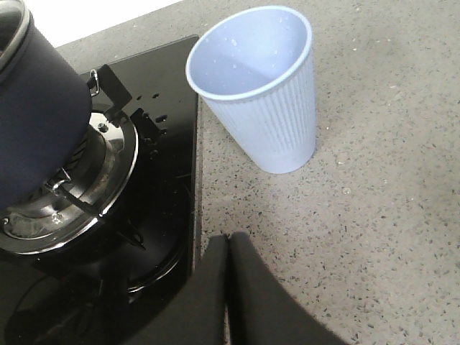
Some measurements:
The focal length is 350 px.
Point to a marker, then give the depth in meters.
Not in view.
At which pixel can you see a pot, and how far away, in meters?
column 35, row 108, 0.252 metres
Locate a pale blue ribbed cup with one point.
column 263, row 93
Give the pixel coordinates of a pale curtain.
Not in view.
